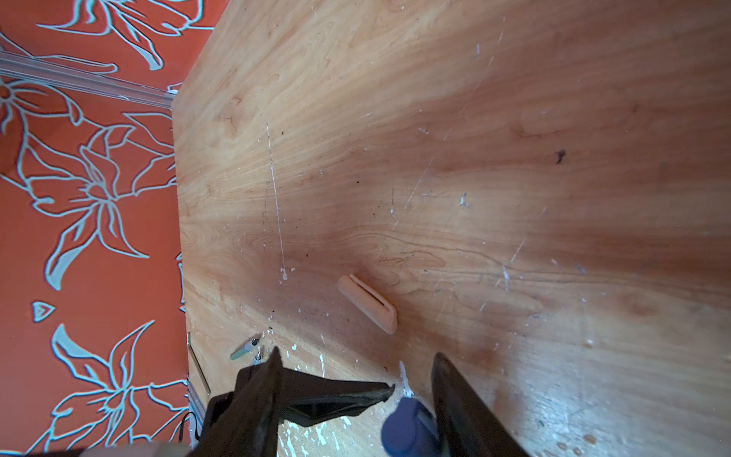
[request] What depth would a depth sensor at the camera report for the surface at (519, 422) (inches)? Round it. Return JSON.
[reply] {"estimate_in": 5}
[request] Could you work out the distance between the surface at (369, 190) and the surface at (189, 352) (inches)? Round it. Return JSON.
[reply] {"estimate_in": 29}
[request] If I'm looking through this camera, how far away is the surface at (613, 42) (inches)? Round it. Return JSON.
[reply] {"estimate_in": 4}
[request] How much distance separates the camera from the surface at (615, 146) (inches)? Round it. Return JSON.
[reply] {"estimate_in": 4}
